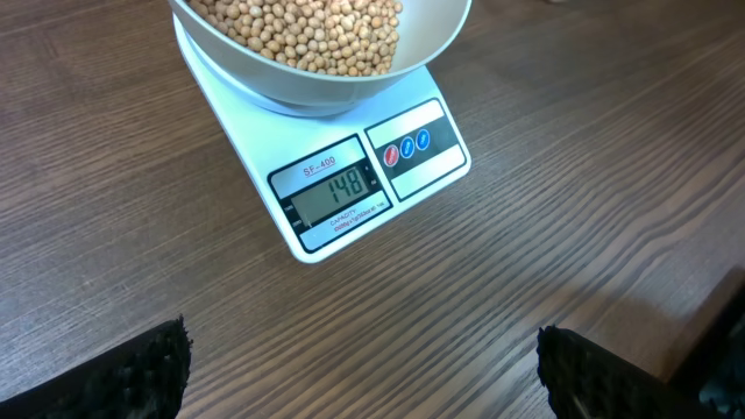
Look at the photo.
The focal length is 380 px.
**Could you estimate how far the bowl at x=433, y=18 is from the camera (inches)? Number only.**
8.8

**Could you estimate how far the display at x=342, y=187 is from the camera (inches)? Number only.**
9.7

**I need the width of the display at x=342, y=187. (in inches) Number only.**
0.8

